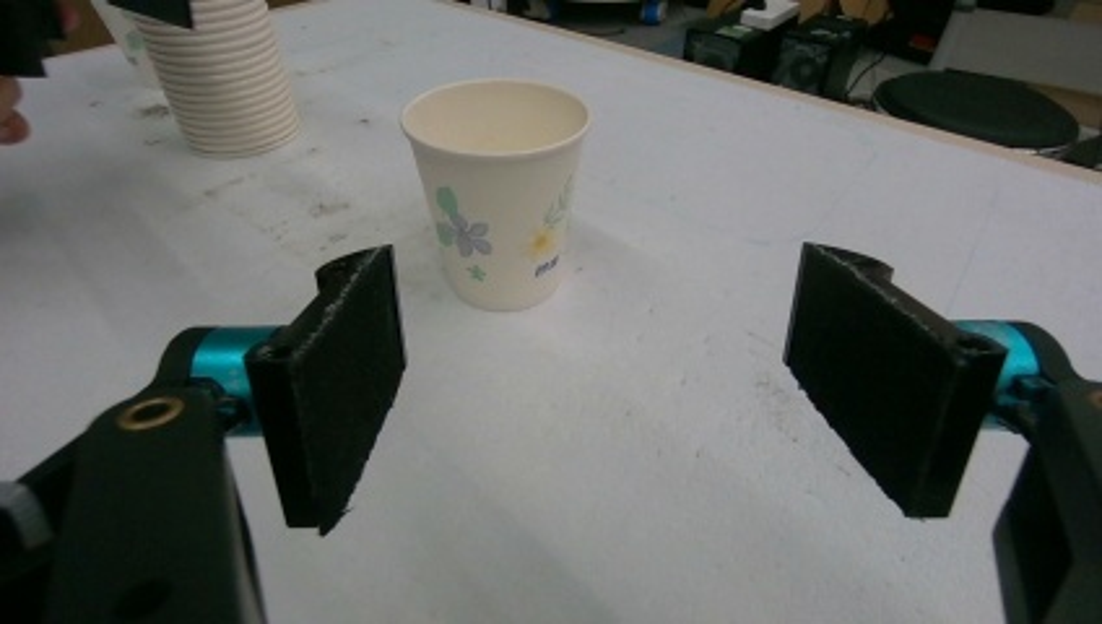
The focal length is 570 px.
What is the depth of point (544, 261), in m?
0.240
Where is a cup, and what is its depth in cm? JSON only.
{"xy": [495, 131], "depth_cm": 25.1}
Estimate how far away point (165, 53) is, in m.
0.324
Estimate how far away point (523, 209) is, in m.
0.214
